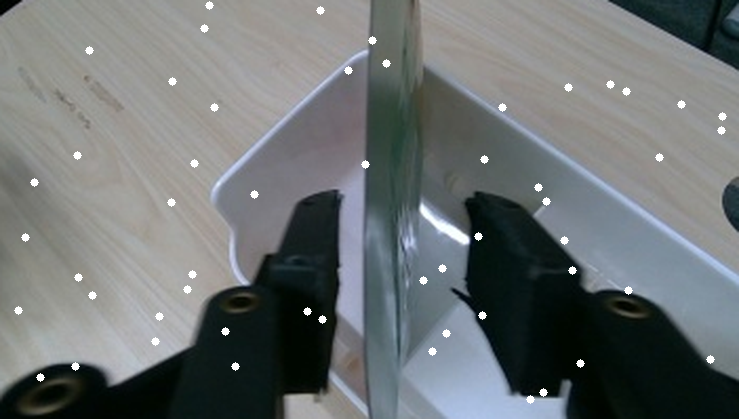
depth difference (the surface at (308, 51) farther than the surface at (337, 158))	69mm.
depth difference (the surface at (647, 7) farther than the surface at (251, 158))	944mm.
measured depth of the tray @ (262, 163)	230mm.
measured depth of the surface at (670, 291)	216mm.
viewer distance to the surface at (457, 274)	285mm.
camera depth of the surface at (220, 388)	54mm.
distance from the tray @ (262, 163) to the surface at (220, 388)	185mm.
